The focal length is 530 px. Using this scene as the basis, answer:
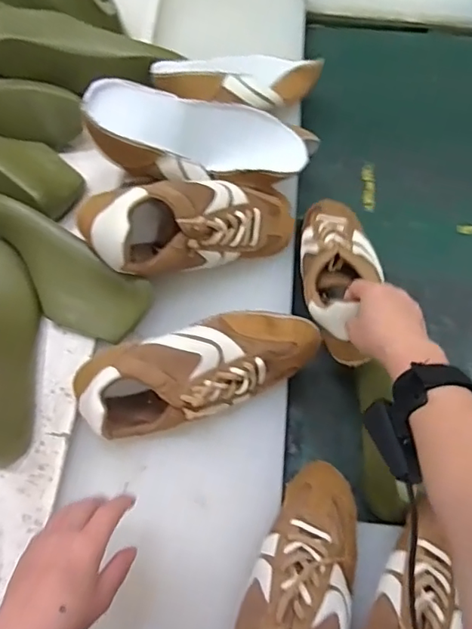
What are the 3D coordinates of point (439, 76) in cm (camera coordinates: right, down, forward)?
(36.4, -42.2, 95.3)

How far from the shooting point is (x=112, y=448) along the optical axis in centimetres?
56.4

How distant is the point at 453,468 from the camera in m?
0.336

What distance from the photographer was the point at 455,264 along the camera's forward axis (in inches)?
28.66

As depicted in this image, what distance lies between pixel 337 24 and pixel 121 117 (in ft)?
1.891

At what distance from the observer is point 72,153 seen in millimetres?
740

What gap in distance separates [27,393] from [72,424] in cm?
6.1

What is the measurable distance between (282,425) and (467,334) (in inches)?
11.28

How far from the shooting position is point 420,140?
89.8 centimetres

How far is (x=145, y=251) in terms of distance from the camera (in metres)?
0.612

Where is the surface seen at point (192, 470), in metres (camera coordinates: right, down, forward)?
(-0.045, 0.165, 0.555)

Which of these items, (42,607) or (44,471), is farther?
(44,471)

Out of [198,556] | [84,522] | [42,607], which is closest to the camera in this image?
[42,607]

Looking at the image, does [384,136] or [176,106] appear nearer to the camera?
[176,106]

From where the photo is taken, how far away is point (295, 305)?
664 millimetres

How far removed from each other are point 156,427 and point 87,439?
0.079 m

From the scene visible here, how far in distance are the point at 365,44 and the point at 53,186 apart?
0.624 metres

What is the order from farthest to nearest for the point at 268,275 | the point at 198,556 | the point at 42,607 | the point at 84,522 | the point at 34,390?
the point at 268,275 > the point at 34,390 > the point at 198,556 > the point at 84,522 > the point at 42,607

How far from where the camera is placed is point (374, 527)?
0.557 metres

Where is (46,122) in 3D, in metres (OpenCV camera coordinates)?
(-0.257, -0.260, 0.740)

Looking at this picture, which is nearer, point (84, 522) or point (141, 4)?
point (84, 522)

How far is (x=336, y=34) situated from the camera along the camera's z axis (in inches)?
37.70

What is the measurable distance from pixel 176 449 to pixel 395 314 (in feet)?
0.877
